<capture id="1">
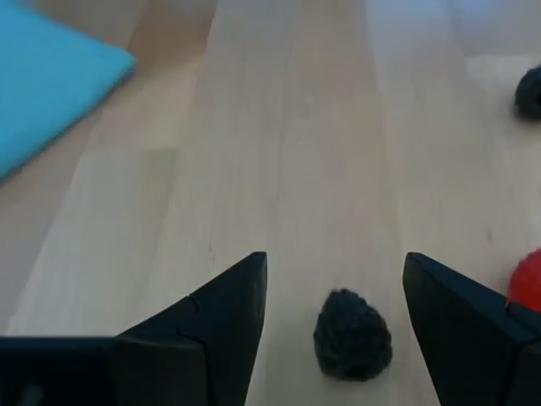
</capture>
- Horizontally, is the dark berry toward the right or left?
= right
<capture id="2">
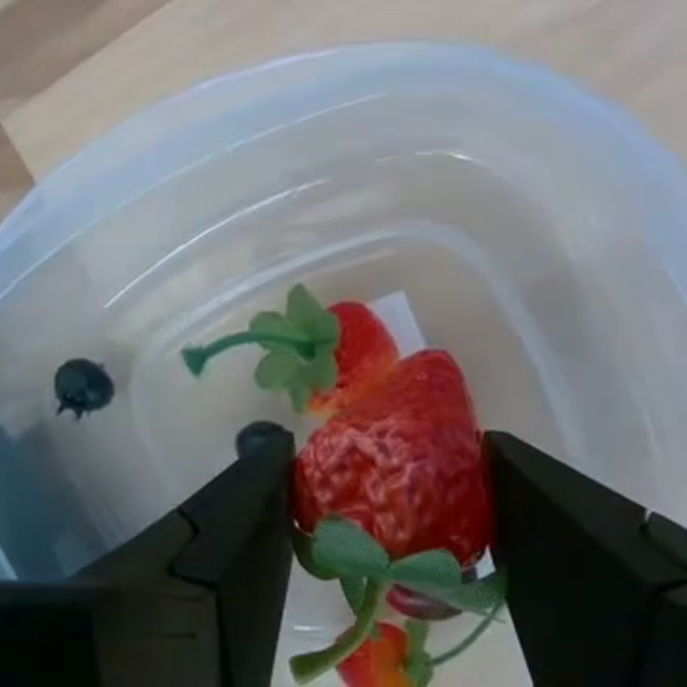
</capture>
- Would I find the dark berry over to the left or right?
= left
